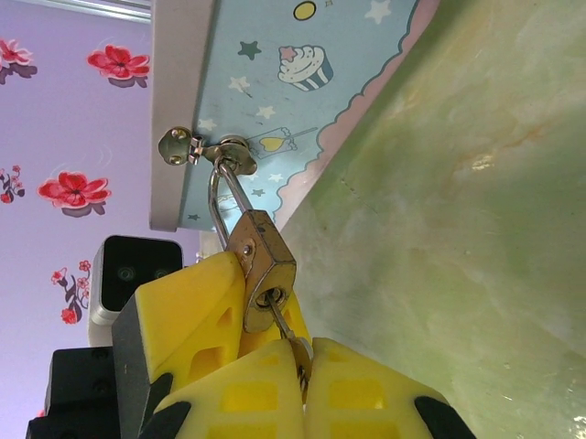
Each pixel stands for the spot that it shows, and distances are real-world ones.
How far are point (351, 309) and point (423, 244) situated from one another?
63 mm

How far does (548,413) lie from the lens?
0.302 ft

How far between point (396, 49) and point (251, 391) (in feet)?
0.381

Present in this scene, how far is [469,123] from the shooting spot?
0.371 feet

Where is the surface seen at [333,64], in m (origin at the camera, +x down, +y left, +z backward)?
(-0.054, -0.013, -0.124)

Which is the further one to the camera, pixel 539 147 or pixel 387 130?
pixel 387 130

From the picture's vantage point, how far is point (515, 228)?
0.099m

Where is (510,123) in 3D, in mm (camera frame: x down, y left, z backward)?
(-28, -61, -100)

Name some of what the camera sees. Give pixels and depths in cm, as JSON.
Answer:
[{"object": "cartoon-printed tin", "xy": [302, 91], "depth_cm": 13.2}, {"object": "slim dark key", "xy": [286, 327], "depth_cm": 10.2}]

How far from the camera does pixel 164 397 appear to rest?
98 mm

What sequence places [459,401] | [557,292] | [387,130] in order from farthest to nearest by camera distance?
[387,130], [459,401], [557,292]

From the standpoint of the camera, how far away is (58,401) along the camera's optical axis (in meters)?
0.128

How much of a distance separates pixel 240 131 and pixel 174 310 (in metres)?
0.074

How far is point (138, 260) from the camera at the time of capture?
18.4 cm

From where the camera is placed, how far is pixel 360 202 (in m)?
0.172

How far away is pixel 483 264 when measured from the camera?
10.9cm

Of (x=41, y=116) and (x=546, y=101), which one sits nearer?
(x=546, y=101)

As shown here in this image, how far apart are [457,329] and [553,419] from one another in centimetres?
3.4
